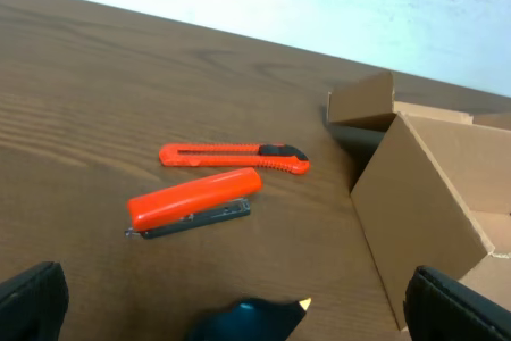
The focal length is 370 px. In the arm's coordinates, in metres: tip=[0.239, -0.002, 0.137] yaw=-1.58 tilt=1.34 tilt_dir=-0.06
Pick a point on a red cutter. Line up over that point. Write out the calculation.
Red cutter: at (278, 157)
Going straight down, the gripper lands: below the image
Offset right in the image: about 0.073 m
Offset up in the image: about 0.225 m
Image right, in the arm's axes = (cos(yaw), sin(yaw)) = (cos(-1.58), sin(-1.58)) = (-0.009, -1.000)
Image up, in the arm's axes = (-sin(yaw), cos(yaw)) = (1.000, -0.009)
Move = offset right * image right + offset up * image up = 0.073 * (-0.009, -1.000) + 0.225 * (1.000, -0.009) = (0.224, -0.075) m
Target = tip + move = (0.239, -0.002) + (0.224, -0.075) = (0.463, -0.077) m
Length of the move = sqrt(0.224^2 + (-0.075)^2) = 0.236 m
Lined up to begin with (within 0.02 m)? 0.236 >= 0.02, so no
